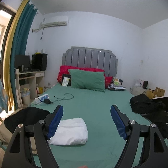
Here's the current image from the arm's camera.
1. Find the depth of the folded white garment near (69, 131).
Roughly 37.3 cm
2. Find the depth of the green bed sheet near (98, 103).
Roughly 88.3 cm
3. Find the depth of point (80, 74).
Roughly 141.3 cm
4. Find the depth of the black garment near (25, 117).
Roughly 36.3 cm
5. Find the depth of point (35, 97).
Roughly 164.2 cm
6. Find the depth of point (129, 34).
Roughly 180.9 cm
